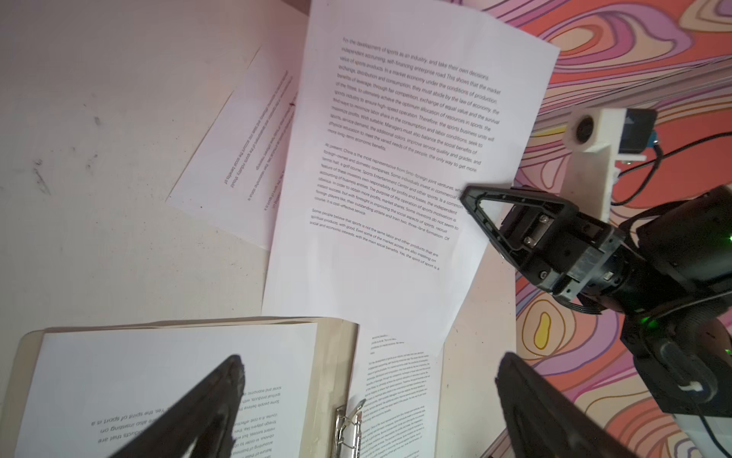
**Question:** Does the sheet at pixel x=423, y=81 sit on the left-hand side of the gripper in this picture? Return JSON.
**Answer:** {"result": false}

**Question:** How much does the wrist need to advance for the fingertips to be even with the sheet at pixel x=423, y=81? Give it in centimetres. Return JSON.
**Answer:** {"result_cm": 18}

**Question:** In the gripper's frame, where vertically is the sheet at pixel x=423, y=81 compared with the gripper's line of pointing? Give it in centimetres. Return JSON. Positive means down.
**Answer:** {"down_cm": -9}

